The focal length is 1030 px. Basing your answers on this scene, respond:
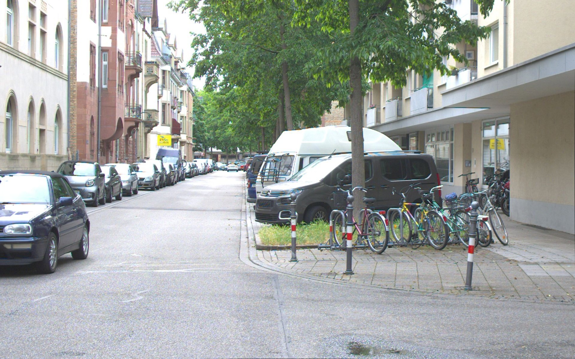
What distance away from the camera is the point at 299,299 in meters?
11.1

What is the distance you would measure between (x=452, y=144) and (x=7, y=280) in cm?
3058

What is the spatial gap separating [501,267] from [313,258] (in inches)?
114

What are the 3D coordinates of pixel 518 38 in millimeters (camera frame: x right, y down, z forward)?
(7063, -4155, 31162)

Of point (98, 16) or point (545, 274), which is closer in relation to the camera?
point (545, 274)

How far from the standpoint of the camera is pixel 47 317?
31.6 ft

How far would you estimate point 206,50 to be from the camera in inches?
1626

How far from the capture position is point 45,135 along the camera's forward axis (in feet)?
133

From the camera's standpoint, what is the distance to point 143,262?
1536cm

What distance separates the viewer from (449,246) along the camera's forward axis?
56.8 ft

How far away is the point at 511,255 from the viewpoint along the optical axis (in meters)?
16.4

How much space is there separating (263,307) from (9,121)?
84.9ft

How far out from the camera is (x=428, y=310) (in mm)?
10396

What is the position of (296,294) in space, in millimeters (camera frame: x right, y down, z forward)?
(125, 1316, 11460)

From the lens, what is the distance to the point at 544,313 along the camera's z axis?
10.5 metres

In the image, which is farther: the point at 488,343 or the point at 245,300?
the point at 245,300

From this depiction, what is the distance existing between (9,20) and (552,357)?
2937 cm

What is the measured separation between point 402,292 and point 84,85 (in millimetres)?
43325

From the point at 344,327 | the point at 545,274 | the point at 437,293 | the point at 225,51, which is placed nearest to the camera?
the point at 344,327

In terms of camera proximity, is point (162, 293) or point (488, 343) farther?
point (162, 293)

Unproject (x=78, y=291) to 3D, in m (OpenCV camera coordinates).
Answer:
(-2.34, 1.30, 11.59)

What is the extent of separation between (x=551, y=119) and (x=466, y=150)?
50.6ft

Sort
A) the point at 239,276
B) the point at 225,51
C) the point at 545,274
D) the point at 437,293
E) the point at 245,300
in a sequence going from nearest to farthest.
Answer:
the point at 245,300, the point at 437,293, the point at 239,276, the point at 545,274, the point at 225,51
